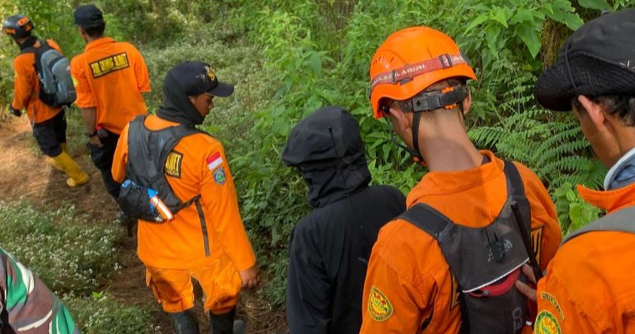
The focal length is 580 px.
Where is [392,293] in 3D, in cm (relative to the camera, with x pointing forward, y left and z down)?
(182, -24, 40)

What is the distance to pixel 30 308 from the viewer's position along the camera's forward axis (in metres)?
2.11

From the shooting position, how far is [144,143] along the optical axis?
3785mm

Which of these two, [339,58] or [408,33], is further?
[339,58]

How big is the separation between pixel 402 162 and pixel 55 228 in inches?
162

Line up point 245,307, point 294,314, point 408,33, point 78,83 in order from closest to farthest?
point 408,33 < point 294,314 < point 245,307 < point 78,83

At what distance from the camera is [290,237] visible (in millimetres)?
2773

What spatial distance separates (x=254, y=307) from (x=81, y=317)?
142 centimetres

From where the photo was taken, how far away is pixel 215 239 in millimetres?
3975

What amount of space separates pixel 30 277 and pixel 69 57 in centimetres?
899

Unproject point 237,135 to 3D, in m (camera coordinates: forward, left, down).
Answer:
(7.15, 0.99, -0.39)

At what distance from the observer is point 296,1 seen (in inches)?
363

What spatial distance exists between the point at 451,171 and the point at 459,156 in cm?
6

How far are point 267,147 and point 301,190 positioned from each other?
0.53 metres

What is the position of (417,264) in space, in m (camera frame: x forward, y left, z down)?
(1.77, -0.31, 0.30)

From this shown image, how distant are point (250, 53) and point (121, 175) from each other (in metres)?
7.52

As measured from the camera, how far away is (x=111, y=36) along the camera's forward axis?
11.7 meters

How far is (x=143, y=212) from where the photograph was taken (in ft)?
12.7

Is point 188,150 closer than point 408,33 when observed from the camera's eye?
No

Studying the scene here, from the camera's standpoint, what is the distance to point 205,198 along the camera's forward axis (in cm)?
382

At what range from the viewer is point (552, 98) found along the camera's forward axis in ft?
5.18

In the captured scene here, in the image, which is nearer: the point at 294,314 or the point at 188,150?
the point at 294,314

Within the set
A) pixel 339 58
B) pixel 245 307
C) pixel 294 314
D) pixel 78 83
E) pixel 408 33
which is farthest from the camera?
pixel 339 58
